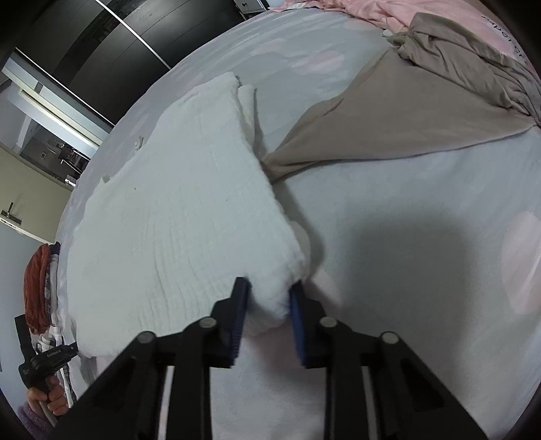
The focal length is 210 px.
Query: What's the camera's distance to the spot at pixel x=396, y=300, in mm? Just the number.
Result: 95
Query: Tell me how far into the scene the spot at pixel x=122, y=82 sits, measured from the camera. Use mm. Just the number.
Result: 1042
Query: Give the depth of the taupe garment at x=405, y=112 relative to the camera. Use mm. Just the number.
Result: 120
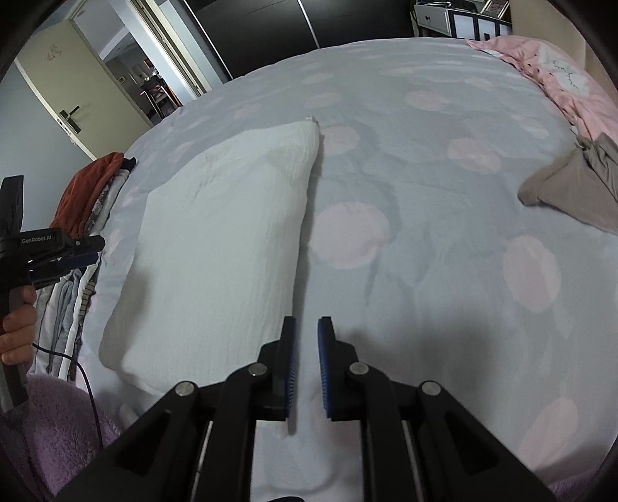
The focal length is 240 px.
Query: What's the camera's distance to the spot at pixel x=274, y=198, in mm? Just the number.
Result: 201
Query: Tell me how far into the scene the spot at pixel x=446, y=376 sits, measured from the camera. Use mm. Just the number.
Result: 133
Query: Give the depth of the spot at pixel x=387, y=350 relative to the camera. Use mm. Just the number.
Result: 158
